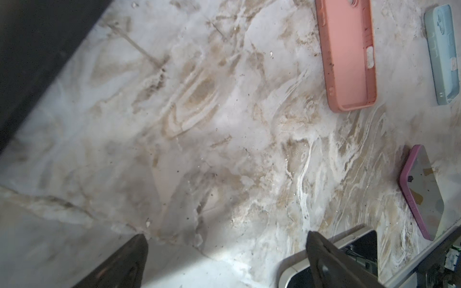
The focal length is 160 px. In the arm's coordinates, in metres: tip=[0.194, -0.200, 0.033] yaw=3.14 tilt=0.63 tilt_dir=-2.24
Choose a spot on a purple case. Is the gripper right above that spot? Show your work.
Purple case: at (418, 182)
Going straight down, the gripper lands at: (210, 226)
Gap right in the picture ~ 0.302 m
Gap up in the picture ~ 0.010 m
Picture right, in the arm's axes = (cos(yaw), sin(yaw)) = (cos(3.14), sin(3.14)) = (-1.000, 0.002)
Picture up, in the arm's axes = (-sin(yaw), cos(yaw)) = (-0.002, -1.000)
Move = gap right * picture right + gap up * picture up = 0.302 * (-1.000, 0.002) + 0.010 * (-0.002, -1.000) = (-0.302, -0.009) m
Target = tip + move = (0.194, -0.200) + (-0.302, -0.009) = (-0.108, -0.209) m
Length of the move = sqrt((-0.302)**2 + (-0.009)**2) = 0.302 m
Lined up (within 0.02 m)? 0.302 >= 0.02, so no
